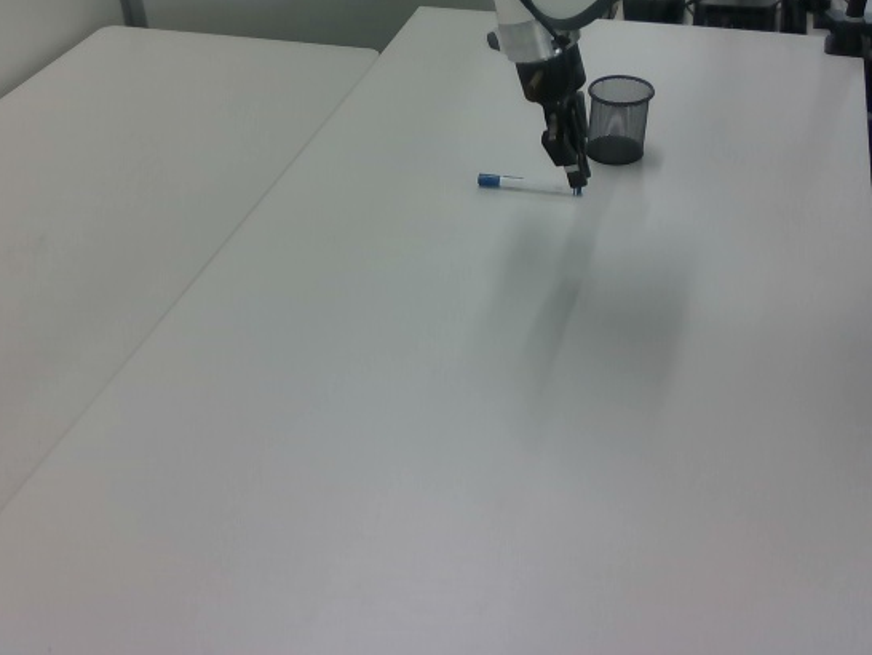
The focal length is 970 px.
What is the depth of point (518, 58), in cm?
111.6
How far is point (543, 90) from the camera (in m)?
1.13
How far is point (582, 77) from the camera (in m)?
1.13
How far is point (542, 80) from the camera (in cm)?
112.2
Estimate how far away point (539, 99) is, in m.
1.14
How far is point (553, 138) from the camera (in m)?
1.13
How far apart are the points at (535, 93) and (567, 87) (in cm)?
3.7
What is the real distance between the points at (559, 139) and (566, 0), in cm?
20.8
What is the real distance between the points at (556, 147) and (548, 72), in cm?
8.7
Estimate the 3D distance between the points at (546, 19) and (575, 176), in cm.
25.8
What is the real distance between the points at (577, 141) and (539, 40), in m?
0.14
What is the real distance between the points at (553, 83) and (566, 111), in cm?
4.5
